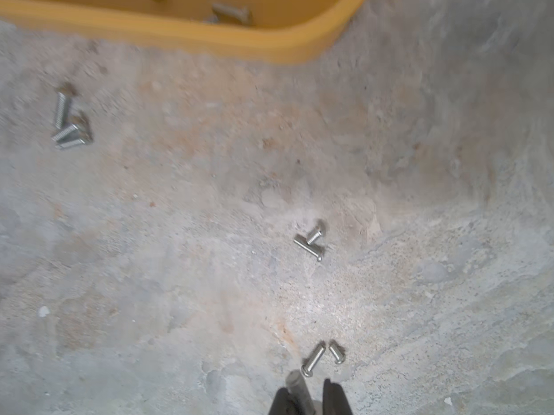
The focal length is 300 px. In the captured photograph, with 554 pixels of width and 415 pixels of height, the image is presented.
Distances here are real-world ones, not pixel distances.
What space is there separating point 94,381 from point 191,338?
0.09 m

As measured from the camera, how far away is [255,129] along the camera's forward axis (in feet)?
0.65

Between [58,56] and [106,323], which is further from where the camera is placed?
[106,323]

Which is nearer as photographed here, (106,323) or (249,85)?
(249,85)

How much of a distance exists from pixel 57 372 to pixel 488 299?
32.8cm

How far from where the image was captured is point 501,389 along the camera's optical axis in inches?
7.61

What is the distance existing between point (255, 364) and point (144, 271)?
0.10 metres

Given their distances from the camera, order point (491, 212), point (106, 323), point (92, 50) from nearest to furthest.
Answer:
point (491, 212), point (92, 50), point (106, 323)

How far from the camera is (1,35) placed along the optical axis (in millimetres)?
216

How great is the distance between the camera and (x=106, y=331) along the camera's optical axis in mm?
235

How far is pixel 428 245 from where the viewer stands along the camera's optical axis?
19.0cm

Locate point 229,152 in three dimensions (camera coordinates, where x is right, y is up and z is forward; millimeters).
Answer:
(-30, 33, 203)

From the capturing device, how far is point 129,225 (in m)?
0.22

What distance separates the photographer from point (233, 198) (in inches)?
8.13

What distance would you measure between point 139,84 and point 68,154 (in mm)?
68

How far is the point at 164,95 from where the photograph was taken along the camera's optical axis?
0.20m

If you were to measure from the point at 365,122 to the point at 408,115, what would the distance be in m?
0.03

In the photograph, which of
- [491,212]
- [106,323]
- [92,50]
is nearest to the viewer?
[491,212]

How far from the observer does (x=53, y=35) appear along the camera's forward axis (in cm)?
21.0

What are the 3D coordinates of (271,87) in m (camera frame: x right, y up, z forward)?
(-0.003, 0.069, 0.193)

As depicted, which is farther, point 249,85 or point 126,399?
point 126,399

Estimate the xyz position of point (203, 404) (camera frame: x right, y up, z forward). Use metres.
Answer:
(-0.056, -0.143, 0.231)

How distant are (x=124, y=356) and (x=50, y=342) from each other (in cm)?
5.9
